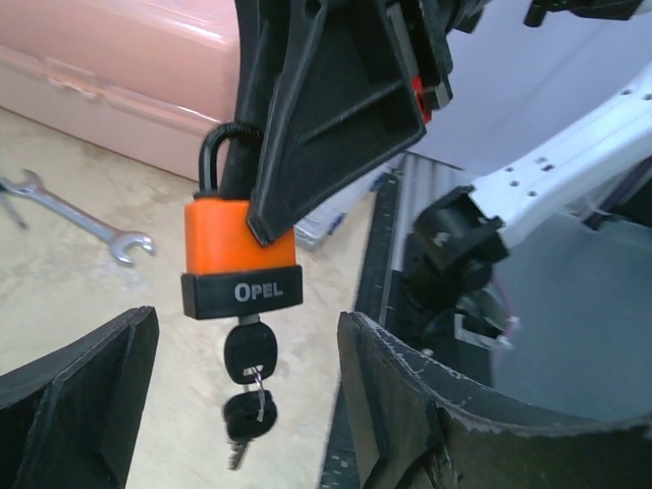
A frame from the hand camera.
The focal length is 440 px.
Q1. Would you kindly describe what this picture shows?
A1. A black robotic gripper is holding an orange and black padlock with keys hanging from it above a beige surface, with a wrench, a pink case and a white robot arm in the background.

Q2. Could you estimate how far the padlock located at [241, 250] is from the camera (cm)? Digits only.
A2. 15.7

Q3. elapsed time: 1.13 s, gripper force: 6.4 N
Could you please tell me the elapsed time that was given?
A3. The elapsed time is 1.13 s.

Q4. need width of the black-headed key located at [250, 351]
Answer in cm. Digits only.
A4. 2.1

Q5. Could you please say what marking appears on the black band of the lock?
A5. The word "OPEL" in light letters

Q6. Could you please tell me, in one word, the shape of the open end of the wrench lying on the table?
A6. U-shaped

